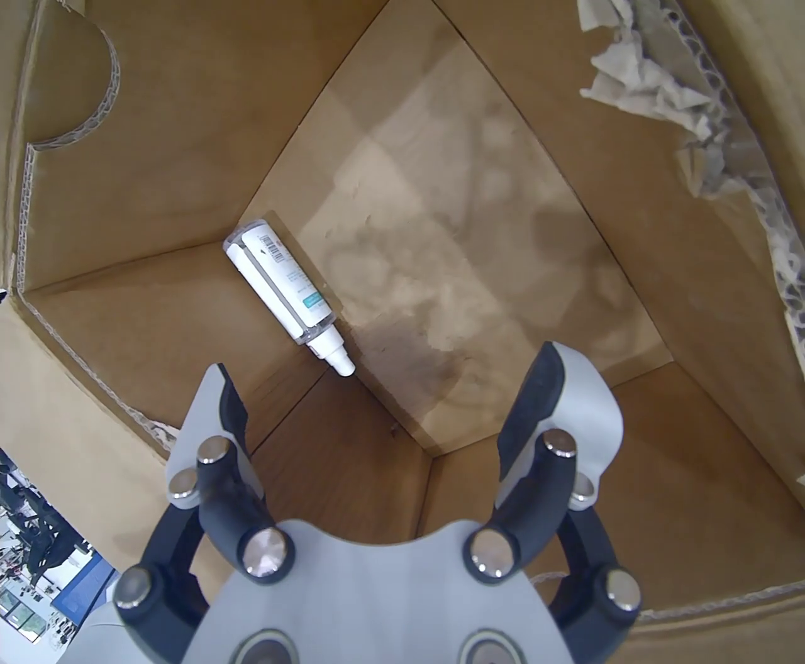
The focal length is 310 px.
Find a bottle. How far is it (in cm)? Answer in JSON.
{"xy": [286, 290], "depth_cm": 22.7}
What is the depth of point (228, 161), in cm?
17.6
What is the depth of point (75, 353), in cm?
15.0
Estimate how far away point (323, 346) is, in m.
0.247
